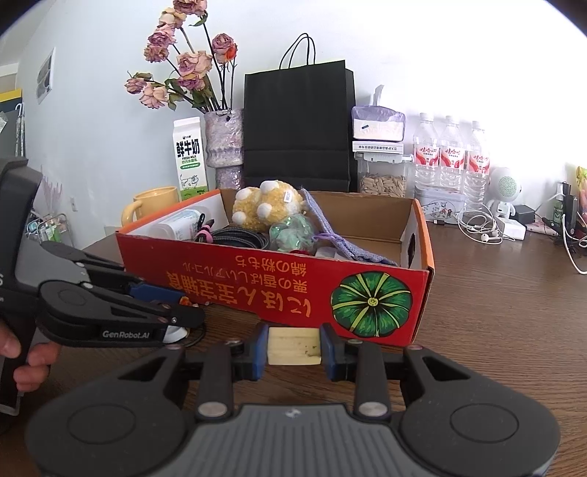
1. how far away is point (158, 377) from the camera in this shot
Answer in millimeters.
66 millimeters from the camera.
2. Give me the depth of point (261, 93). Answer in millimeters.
Estimated at 536 millimeters.
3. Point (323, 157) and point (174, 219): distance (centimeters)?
Approximately 35.1 centimeters.
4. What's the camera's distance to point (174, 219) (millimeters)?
About 317 millimeters.
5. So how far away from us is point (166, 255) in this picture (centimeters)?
It's roughly 24.6 centimeters from the lens.
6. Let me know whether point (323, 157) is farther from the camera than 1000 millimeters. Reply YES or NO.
NO
